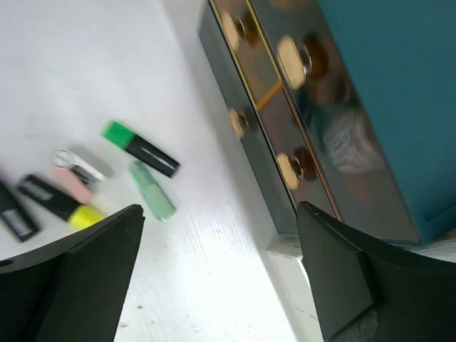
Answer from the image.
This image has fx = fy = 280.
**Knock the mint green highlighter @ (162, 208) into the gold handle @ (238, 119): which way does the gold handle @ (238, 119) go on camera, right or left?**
right

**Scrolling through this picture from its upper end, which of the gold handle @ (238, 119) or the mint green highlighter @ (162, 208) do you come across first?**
the gold handle

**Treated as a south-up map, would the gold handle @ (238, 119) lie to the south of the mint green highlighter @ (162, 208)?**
yes

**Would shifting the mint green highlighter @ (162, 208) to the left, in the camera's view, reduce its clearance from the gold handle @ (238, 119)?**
no

